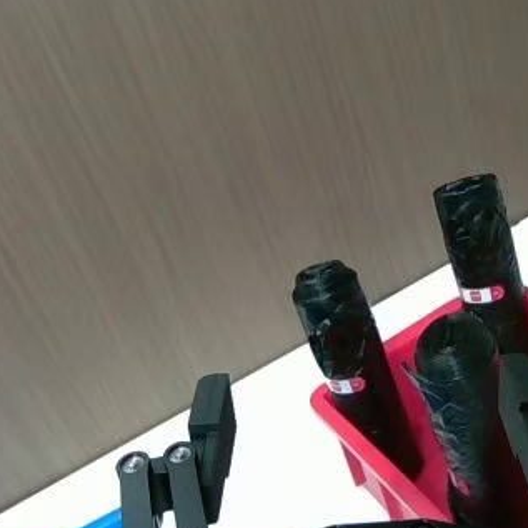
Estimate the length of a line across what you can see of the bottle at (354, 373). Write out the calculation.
Real size ≈ 3.8 cm
Edge pixels: (329, 383), (386, 362)
Apparent size = √((386 - 329)² + (383 - 362)²) = 61 px
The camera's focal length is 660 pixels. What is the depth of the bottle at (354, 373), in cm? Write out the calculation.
Distance from the camera = focal length × real size / apparent size = 660 × 3.8 / 61 = 41.1 cm
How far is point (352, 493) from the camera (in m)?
0.445
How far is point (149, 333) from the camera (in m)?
0.556
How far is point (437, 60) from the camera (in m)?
0.634
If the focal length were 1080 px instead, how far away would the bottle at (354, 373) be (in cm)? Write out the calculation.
Distance from the camera = focal length × real size / apparent size = 1080 × 3.8 / 61 = 67.3 cm
